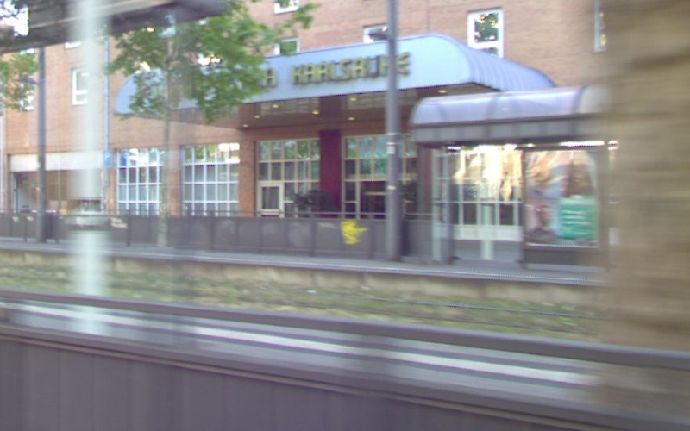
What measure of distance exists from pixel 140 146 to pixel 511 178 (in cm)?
1542

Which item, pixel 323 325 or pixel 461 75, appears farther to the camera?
pixel 461 75

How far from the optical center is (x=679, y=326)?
1147 cm

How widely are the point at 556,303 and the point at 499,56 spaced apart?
1781 centimetres

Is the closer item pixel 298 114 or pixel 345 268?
pixel 345 268

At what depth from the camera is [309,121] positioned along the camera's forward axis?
3337 centimetres

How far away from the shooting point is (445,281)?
47.4 ft

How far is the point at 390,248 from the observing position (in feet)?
60.6

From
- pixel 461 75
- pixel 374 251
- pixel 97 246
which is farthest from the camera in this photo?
pixel 461 75

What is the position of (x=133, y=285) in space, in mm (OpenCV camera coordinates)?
(-3853, 1276, 15444)

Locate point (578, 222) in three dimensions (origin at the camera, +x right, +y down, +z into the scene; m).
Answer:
(4.02, 0.11, 16.66)

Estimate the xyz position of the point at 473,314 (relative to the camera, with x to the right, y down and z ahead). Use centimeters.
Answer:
(170, 131, 1260)

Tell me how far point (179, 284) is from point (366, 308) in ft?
14.5

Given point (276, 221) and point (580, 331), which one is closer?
point (580, 331)

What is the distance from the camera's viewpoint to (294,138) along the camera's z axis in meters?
33.7

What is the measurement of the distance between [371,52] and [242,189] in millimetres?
12373

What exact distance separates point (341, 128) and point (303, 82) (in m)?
7.94

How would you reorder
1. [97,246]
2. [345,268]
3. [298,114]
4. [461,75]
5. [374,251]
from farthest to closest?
[298,114]
[461,75]
[374,251]
[345,268]
[97,246]

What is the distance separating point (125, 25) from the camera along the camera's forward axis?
492cm

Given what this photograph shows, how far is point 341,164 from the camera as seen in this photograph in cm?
3285

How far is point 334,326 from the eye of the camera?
36.3 ft

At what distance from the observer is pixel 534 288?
13786mm

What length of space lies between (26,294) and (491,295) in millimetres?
7446
